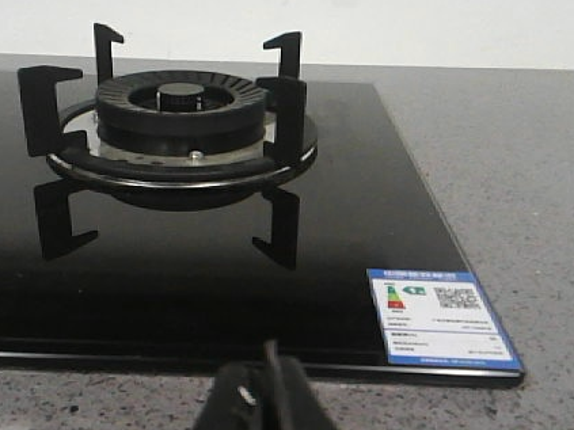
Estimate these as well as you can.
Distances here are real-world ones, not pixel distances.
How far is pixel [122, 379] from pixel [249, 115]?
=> 0.217m
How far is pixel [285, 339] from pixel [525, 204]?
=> 0.207m
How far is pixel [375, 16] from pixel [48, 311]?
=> 0.530m
